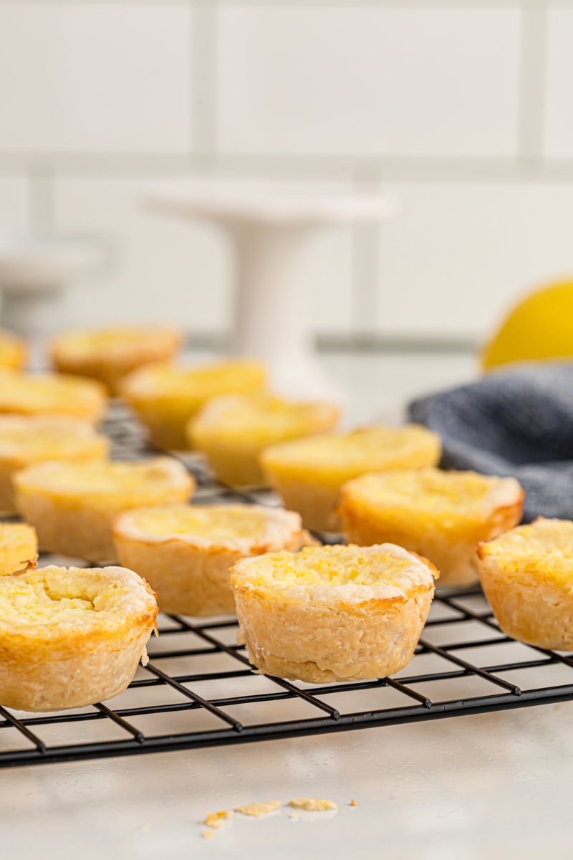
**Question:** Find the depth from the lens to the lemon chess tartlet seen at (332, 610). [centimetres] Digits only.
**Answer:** 46.1

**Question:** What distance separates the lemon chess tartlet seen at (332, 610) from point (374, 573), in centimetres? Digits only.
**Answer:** 2.0

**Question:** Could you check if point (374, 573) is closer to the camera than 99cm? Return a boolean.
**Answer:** true

